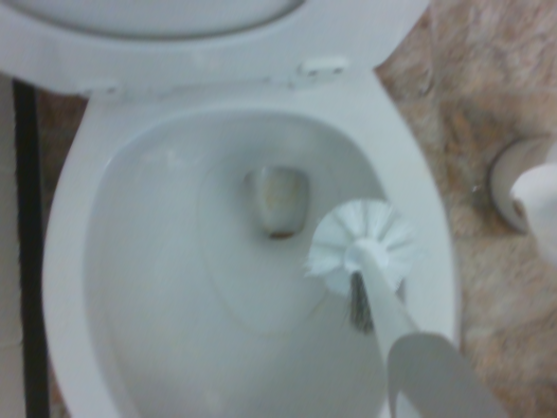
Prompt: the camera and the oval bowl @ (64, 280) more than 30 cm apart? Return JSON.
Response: {"result": true}

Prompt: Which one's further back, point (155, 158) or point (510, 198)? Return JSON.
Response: {"result": "point (510, 198)"}

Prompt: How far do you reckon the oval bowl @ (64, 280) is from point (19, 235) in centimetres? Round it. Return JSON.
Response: {"result_cm": 38}

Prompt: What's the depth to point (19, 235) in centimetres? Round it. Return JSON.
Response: {"result_cm": 89}

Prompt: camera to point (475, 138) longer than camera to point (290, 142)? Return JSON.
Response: {"result": true}

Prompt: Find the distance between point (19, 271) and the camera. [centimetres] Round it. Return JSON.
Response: {"result_cm": 89}

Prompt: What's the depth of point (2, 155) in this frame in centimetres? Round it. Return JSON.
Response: {"result_cm": 87}

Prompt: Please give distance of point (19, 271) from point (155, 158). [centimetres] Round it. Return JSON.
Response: {"result_cm": 37}

